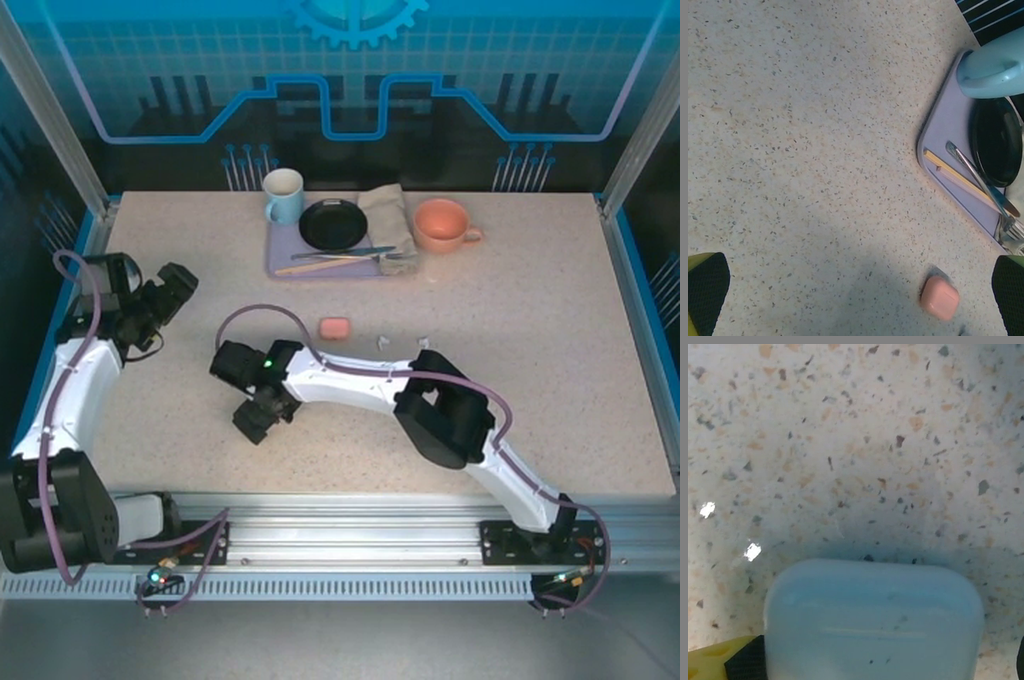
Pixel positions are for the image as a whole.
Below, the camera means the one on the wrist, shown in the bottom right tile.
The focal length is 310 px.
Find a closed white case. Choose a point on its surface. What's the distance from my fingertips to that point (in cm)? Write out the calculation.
Where the fingertips would meet: pixel (893, 651), depth ≈ 9.3 cm
Closed white case: pixel (872, 636), depth ≈ 7.8 cm
Forward = object depth − fingertip depth = 7.8 − 9.3 = -1.5 cm
Right of the fingertips ≈ -0.6 cm
Down from the fingertips ≈ -0.9 cm
Straight-line distance = √(forward² + right² + down²) = √((-1.5)² + (-0.6)² + (-0.9)²) = 1.8 cm
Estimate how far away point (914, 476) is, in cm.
8.9
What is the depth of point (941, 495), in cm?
9.1
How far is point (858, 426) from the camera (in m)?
0.087
